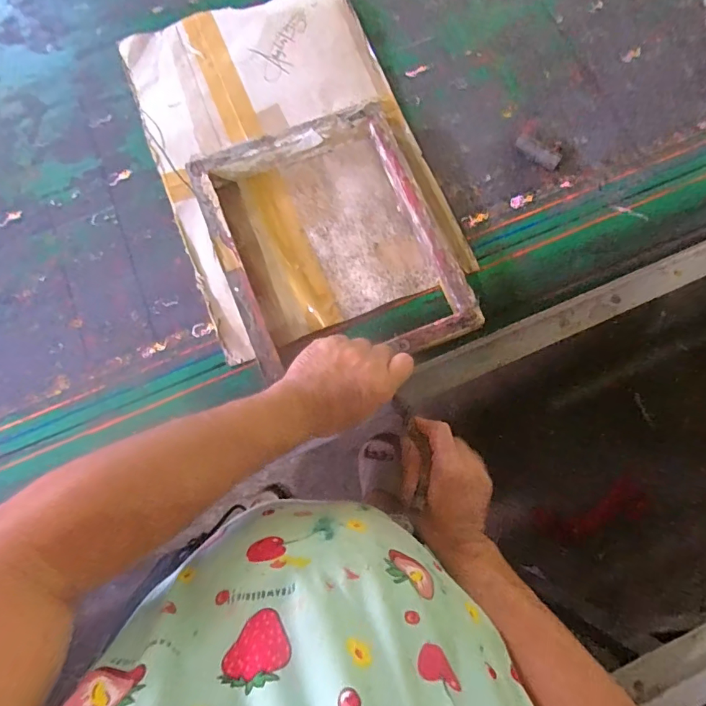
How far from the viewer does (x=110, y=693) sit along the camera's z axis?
9.78 inches

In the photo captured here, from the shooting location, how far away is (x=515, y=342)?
1.839ft

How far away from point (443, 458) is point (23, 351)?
20.72 inches

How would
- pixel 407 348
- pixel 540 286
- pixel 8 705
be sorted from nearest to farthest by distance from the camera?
pixel 8 705
pixel 407 348
pixel 540 286

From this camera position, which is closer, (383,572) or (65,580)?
(65,580)

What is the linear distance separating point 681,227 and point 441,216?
1.113 feet

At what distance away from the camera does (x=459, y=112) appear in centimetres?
65.5

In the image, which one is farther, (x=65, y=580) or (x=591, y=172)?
(x=591, y=172)

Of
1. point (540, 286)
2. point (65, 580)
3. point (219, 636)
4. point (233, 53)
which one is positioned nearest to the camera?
point (65, 580)

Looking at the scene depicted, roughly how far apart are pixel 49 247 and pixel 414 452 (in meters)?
0.546

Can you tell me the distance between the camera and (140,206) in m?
0.619

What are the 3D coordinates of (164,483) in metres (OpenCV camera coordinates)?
(-0.135, 0.094, 0.322)

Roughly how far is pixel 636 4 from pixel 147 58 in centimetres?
76.7

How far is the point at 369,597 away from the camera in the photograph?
0.312 meters

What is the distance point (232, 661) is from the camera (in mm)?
274

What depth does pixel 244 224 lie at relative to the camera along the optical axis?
59.2 cm

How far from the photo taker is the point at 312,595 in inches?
11.92

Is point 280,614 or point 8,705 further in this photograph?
point 280,614

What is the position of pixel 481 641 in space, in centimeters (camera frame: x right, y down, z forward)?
(10.0, 22.5, 35.1)

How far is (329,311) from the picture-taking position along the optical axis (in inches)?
22.26

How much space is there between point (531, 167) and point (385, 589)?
0.576m

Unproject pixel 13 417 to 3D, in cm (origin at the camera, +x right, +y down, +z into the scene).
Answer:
(-40.9, 7.8, 54.3)

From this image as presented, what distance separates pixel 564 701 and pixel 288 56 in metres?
0.813
